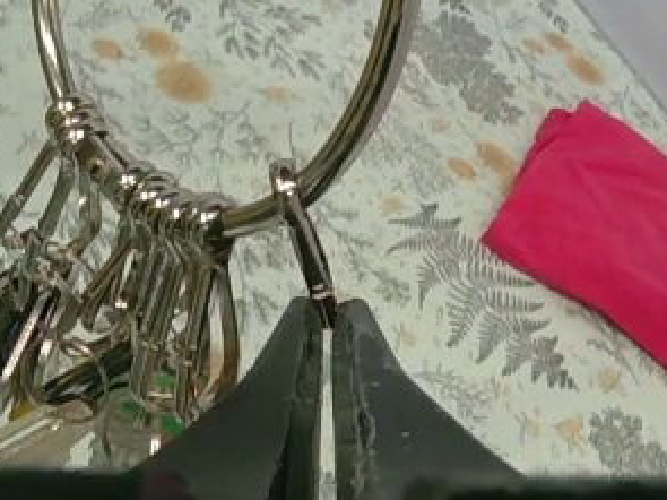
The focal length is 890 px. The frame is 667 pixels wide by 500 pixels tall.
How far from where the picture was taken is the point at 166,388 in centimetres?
16.9

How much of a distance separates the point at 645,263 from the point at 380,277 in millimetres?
200

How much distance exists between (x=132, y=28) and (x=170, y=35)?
28mm

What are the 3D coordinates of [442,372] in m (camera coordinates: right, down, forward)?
(0.064, 0.071, 0.524)

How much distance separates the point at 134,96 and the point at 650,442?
0.392 metres

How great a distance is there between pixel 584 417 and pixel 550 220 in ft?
0.475

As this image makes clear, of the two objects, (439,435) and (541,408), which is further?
(541,408)

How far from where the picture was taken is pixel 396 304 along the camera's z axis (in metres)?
0.545

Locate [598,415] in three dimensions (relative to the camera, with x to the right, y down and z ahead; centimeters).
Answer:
(16.3, 10.1, 54.9)

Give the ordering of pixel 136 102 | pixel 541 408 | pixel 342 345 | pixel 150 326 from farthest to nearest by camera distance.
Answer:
pixel 136 102 → pixel 541 408 → pixel 150 326 → pixel 342 345

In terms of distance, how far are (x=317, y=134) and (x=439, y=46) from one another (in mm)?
191

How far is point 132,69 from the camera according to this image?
589 millimetres

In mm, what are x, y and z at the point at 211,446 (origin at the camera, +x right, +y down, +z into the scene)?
(-12, 19, 86)

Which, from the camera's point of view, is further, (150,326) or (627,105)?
(627,105)

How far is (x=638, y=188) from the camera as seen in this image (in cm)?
68.7

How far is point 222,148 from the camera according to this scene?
573 mm

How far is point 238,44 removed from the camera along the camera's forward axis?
64.7 cm

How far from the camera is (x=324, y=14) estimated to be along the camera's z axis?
71.3 cm

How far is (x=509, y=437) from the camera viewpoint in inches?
20.13

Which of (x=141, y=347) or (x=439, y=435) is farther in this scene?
(x=141, y=347)

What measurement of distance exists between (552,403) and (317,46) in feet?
1.059

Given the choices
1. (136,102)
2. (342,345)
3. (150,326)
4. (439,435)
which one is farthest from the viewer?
(136,102)

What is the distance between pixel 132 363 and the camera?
16.9 cm
